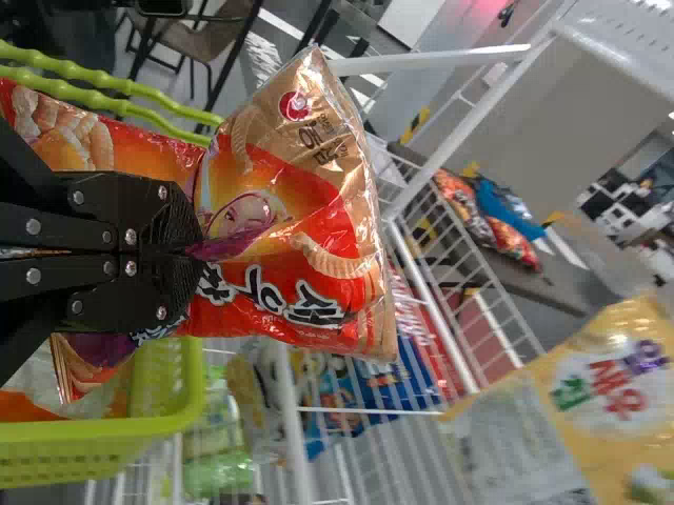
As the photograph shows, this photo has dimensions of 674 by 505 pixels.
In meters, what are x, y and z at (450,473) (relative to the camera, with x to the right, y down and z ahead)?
(0.101, 0.210, 0.385)

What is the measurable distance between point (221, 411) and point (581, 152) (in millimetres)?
2109

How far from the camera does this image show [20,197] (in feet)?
0.338

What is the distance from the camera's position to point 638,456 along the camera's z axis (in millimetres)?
286

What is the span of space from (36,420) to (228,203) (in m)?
0.404

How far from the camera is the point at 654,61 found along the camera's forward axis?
1.316 ft

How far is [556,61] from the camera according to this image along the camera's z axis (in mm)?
1771

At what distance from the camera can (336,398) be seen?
19.54 inches

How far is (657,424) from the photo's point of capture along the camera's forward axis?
0.286 metres

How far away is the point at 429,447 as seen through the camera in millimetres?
416

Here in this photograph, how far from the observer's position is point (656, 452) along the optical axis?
28.1cm

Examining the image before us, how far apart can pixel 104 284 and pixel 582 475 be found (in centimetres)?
34.4

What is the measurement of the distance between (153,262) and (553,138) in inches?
87.70

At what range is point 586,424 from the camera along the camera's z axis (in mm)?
312

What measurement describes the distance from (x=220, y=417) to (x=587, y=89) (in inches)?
77.62

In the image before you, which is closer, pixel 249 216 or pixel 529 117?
pixel 249 216

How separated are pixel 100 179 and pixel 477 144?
2.189 metres

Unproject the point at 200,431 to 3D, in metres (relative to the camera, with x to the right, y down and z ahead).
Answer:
(-0.265, 0.343, 0.774)

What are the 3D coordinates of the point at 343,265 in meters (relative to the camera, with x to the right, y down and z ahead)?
(0.001, 0.006, 0.172)

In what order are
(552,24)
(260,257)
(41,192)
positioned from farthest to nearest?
(552,24), (260,257), (41,192)

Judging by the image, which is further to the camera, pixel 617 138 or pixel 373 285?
pixel 617 138

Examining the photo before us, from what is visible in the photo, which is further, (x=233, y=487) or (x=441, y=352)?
(x=233, y=487)

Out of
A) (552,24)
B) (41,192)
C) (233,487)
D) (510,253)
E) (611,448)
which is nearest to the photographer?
(41,192)
